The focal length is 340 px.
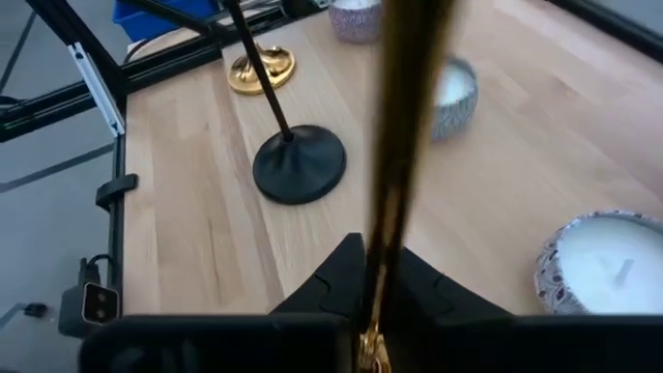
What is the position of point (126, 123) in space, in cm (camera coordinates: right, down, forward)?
(-35.1, -11.0, 56.6)

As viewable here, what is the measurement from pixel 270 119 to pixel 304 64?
0.073 meters

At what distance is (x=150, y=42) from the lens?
2.249 feet

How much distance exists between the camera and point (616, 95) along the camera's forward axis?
0.409m

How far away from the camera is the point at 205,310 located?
0.352 metres

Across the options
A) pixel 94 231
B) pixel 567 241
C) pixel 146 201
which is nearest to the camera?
pixel 567 241

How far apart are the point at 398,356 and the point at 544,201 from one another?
162mm

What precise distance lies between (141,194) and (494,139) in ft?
1.476

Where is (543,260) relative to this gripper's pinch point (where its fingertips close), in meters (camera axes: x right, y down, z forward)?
(0.087, 0.015, 0.044)

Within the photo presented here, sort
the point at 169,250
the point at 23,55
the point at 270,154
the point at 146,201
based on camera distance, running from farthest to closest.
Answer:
the point at 23,55, the point at 146,201, the point at 169,250, the point at 270,154

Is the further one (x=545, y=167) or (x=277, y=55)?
(x=277, y=55)

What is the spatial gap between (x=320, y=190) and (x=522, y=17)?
0.517 meters

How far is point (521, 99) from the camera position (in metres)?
0.435

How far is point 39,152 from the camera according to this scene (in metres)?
1.997

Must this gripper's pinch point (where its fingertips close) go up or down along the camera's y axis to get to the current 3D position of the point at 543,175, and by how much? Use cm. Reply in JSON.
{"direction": "up", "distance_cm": 2.6}

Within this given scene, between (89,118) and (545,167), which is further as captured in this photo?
(89,118)

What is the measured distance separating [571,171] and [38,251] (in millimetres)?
2038

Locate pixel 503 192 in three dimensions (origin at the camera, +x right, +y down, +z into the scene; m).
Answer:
(0.104, 0.002, 0.202)

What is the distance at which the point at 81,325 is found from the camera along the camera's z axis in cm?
31.7

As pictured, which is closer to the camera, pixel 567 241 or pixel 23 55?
pixel 567 241

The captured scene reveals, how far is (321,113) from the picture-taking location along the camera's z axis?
273 mm

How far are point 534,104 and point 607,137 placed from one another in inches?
3.50

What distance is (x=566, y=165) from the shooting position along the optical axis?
0.666 feet

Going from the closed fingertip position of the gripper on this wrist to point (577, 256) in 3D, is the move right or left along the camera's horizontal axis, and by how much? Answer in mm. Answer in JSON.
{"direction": "right", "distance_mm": 96}

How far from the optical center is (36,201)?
1747 millimetres

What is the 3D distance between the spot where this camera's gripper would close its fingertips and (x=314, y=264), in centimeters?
9.7

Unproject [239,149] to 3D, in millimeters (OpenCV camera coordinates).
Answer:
(-133, -56, 478)
